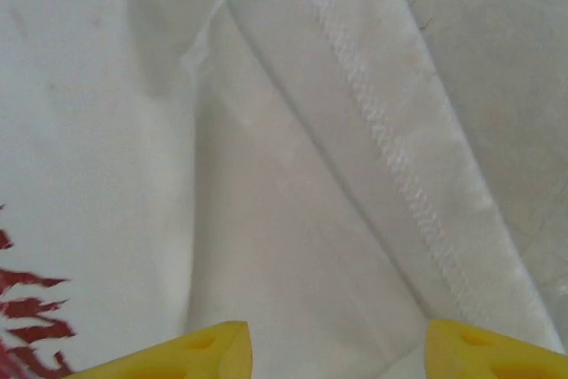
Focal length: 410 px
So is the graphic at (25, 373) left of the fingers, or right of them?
Left
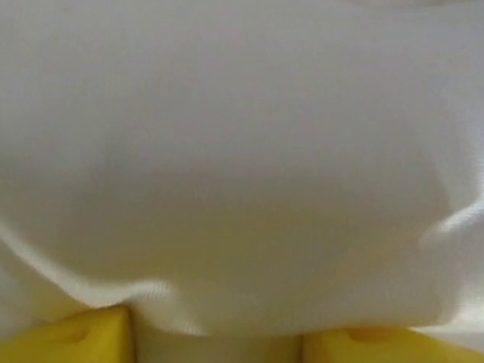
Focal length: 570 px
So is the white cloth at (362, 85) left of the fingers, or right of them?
Right
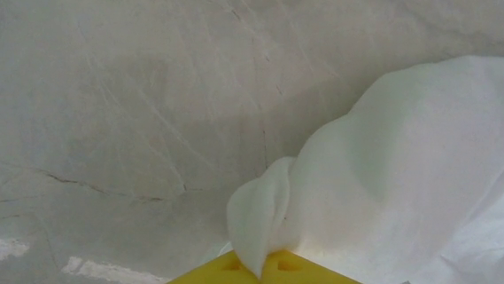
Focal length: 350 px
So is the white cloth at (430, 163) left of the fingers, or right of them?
Right
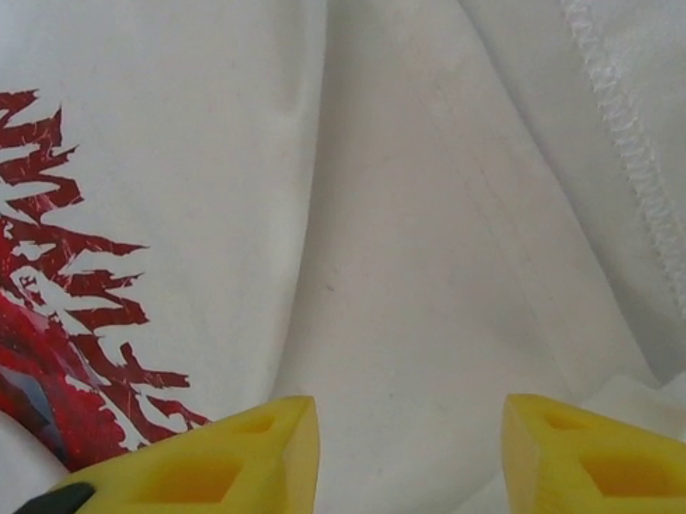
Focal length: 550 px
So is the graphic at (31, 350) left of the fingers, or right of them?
Left
